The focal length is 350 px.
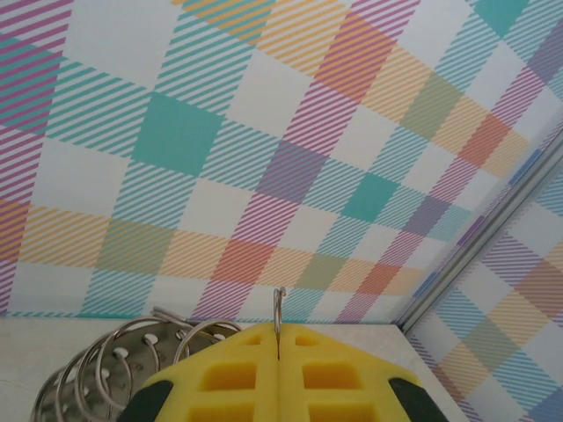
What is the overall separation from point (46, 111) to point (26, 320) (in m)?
0.28

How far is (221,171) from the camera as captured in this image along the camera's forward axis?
18.47 inches

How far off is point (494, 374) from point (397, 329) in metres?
0.22

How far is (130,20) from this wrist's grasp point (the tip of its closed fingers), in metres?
0.36

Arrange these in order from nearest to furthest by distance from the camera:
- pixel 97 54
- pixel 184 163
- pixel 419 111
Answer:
pixel 97 54 → pixel 184 163 → pixel 419 111

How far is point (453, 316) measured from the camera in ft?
2.79

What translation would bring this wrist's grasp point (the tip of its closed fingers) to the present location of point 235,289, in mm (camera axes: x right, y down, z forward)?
(-74, 102, 518)

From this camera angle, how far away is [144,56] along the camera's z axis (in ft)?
1.17

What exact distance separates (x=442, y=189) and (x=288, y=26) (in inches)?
17.80

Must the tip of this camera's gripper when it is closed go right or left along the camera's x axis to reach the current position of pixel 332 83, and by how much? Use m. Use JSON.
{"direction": "right", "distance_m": 0.073}

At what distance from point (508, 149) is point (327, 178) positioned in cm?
41.3

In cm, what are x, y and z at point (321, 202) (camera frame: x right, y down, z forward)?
(7.4, -1.6, 57.2)

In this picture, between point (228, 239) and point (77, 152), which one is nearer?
point (77, 152)

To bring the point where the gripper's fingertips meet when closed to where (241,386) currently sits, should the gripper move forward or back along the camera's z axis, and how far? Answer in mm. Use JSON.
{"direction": "back", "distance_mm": 20}

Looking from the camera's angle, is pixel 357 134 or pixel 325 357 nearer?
pixel 325 357

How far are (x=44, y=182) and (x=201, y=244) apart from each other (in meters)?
0.22

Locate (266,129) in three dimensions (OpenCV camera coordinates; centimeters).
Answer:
(-1.3, -11.0, 45.9)

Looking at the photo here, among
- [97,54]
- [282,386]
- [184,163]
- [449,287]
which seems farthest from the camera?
[449,287]

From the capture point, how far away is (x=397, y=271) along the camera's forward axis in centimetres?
78.7

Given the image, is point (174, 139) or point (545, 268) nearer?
point (174, 139)

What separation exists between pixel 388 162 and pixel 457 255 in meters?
0.41

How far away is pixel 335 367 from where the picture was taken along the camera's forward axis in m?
0.07

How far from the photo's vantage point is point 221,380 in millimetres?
72

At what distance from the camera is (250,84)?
16.40 inches

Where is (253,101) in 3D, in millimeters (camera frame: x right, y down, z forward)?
(-28, -138, 430)

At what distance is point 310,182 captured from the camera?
0.54m

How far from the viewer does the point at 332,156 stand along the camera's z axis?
20.67 inches
